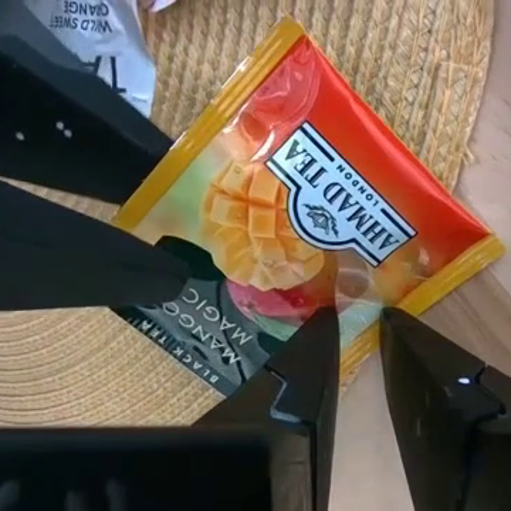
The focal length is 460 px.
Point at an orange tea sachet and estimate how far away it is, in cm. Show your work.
Location: (327, 169)
Endpoints: (179, 138), (374, 347)
Span in pixels = √((374 − 179)² + (347 − 138)²) = 286 px
Physical span ≈ 6.4 cm
Distance from the camera = focal length × physical span / span in pixels = 460 × 6.4 / 286 = 10.3 cm
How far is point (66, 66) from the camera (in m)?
0.10
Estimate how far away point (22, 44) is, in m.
0.09
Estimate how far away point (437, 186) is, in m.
0.10
